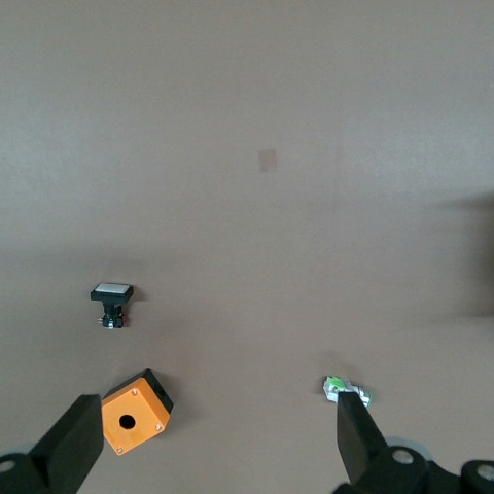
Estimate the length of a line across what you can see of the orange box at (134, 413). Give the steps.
Physical size ~ 8.1 cm
Opposite edges: (119, 386), (149, 438)
Size in the image = sqrt((149 - 119)**2 + (438 - 386)**2) = 60 px
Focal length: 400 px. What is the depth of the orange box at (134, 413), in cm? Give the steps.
Depth = focal length * physical size / size in the image = 400 * 8.1 / 60 = 54.0 cm
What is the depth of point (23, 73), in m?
0.530
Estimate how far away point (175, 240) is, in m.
0.558
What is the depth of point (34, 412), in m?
0.599
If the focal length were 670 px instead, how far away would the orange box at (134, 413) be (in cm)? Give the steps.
Depth = focal length * physical size / size in the image = 670 * 8.1 / 60 = 90.5 cm
